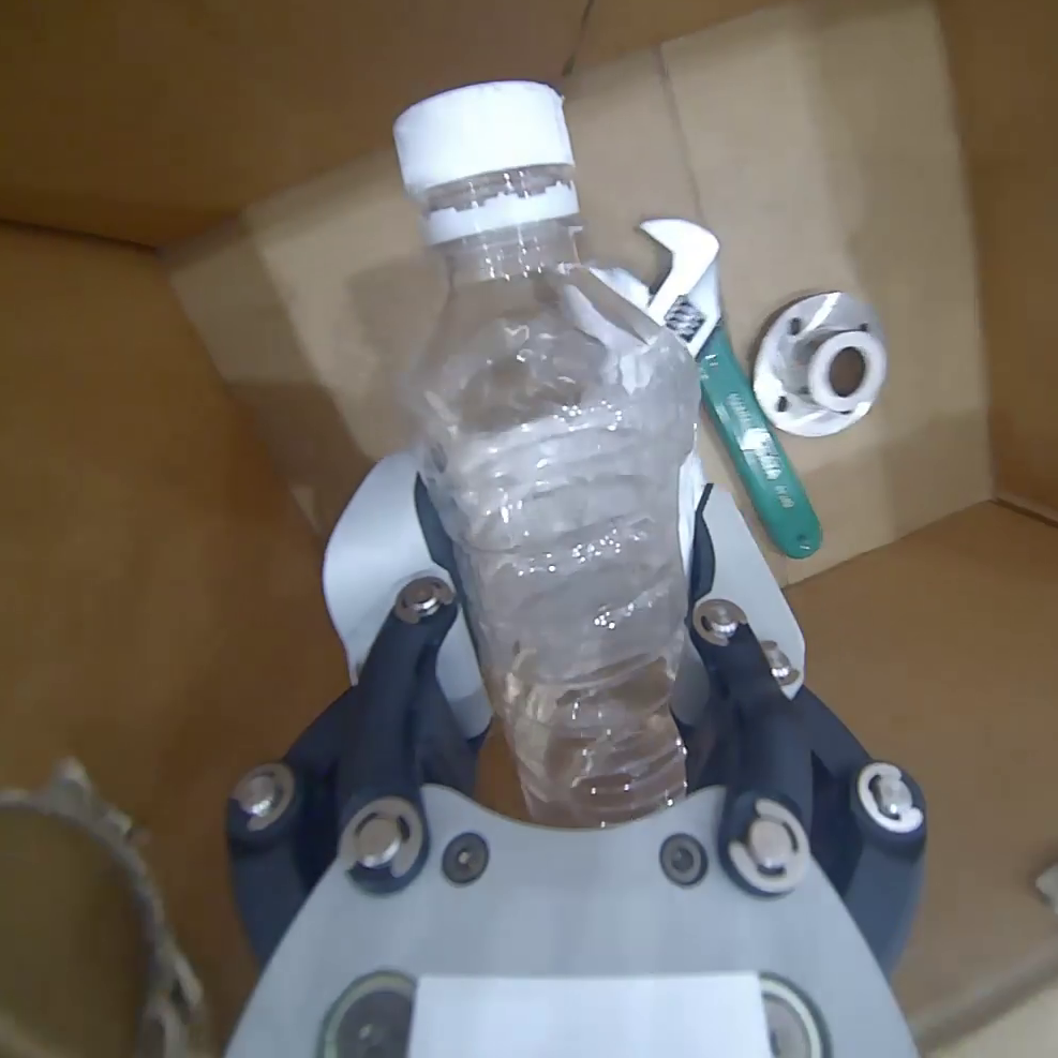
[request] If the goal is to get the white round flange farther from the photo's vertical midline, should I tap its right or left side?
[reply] Left
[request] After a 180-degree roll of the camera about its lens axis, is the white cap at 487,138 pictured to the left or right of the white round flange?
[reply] Right
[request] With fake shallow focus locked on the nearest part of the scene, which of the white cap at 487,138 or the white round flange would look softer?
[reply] The white round flange
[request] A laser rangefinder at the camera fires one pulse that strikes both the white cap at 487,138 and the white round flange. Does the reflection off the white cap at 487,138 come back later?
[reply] No
